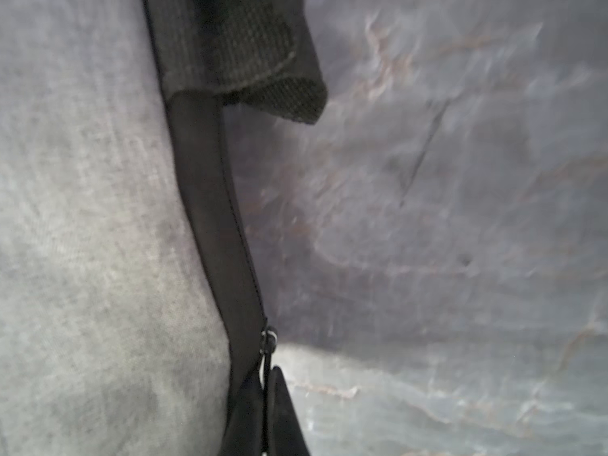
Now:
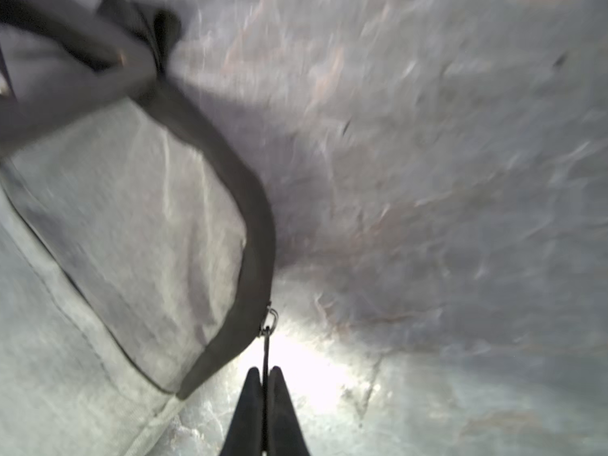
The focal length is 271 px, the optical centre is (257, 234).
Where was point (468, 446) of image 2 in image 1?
[523, 201]
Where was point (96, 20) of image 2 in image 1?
moved
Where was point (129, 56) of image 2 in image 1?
moved
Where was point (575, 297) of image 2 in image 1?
out of view
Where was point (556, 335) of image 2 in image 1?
out of view
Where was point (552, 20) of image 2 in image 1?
out of view
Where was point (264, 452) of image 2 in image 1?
on the gripper
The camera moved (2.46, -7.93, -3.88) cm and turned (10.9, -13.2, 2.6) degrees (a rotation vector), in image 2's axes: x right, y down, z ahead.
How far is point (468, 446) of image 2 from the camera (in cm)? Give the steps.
Match in image 1: (523, 201)
Lens distortion: small, but non-square pixels can throw off triangulation
Estimated depth ≈ 10.9 cm
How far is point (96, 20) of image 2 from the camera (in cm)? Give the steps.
Match in image 1: it moved, so can't triangulate
Estimated depth ≈ 11.4 cm
